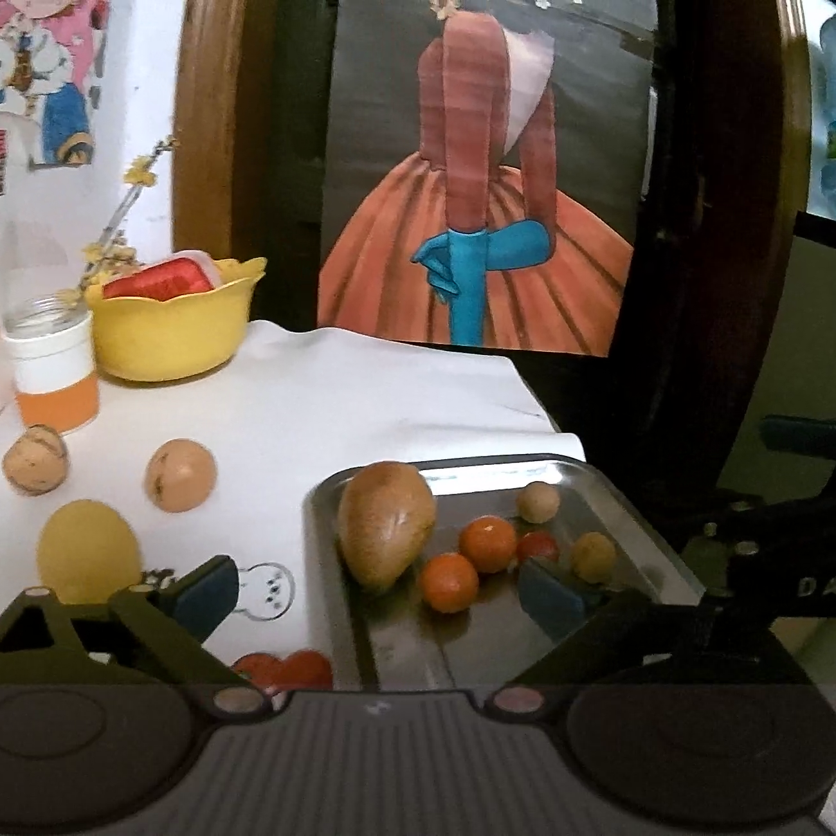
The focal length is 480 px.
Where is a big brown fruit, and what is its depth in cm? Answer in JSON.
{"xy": [384, 530], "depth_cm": 22.7}
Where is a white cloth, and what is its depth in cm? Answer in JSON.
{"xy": [323, 392], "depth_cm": 44.6}
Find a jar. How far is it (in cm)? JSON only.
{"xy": [52, 373], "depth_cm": 31.3}
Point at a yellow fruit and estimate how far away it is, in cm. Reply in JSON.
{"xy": [89, 552], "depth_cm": 18.3}
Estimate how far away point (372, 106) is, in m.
0.63
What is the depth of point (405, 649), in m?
0.21
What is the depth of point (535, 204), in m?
0.74
